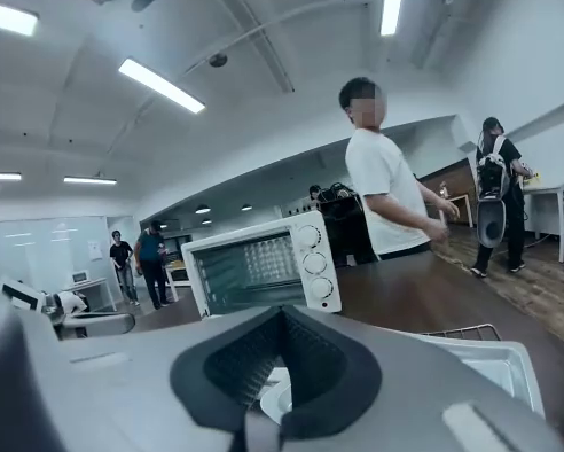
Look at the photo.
straight-line distance the surface at (249, 149) to the surface at (280, 133) (feet): 2.2
distance the surface at (212, 178) to the surface at (260, 163) (feet): 3.6
the surface at (192, 78) depth estimate (feet): 6.7
